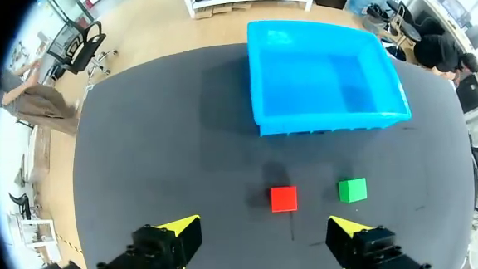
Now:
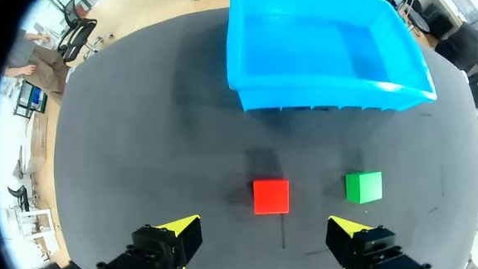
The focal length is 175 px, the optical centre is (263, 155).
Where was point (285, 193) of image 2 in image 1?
[293, 196]
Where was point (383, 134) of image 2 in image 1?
[369, 148]
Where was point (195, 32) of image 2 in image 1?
[214, 65]
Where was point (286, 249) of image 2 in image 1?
[295, 241]
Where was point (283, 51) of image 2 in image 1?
[288, 86]
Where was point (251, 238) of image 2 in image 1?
[267, 233]
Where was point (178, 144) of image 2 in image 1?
[207, 160]
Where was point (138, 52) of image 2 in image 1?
[162, 79]
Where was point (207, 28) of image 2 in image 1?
[224, 62]
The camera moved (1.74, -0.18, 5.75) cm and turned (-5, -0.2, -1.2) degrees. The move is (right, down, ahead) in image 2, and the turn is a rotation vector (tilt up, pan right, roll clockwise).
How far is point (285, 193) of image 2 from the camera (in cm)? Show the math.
Same point in image 1: (293, 196)
Lens distortion: small
With the camera's turn undone = (293, 196) rotated by (5, 0.2, 1.2) degrees = (292, 181)
Disparity in y = 181 − 193 = -12 px
Pixels from centre = 181 − 155 = 26 px
Depth = (focal length × move down − pixels from centre × move ahead) / disparity = (175 × (-0.18) − 26 × 5.75) / (-12) = (-31.5 − 149.5) / (-12) = -181 / (-12) = 15.1 cm
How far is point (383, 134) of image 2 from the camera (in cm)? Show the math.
Same point in image 1: (369, 148)
Lens distortion: too large to triangulate
Estimated depth ≈ 18.3 cm
